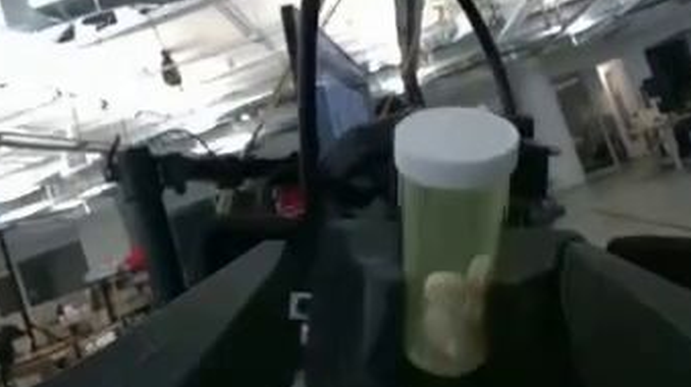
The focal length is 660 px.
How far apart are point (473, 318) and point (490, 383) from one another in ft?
0.058

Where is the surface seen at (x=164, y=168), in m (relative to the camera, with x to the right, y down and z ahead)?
(-0.261, -0.038, 0.962)

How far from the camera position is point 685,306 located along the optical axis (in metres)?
0.079

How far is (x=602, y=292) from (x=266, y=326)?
4.6 cm

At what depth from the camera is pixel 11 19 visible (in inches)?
138.71

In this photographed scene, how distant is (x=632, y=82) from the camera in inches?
202.05

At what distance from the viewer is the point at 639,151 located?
5.139 metres

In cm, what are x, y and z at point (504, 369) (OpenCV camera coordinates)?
(3.7, 4.1, 15.6)

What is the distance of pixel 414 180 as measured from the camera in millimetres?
135

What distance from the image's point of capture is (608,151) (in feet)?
16.910

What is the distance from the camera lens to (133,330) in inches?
2.94

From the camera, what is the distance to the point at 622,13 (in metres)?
5.157

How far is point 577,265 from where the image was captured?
0.099m

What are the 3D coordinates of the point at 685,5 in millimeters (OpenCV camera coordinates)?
(2742, -1515, 5115)

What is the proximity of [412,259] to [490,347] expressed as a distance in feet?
0.093
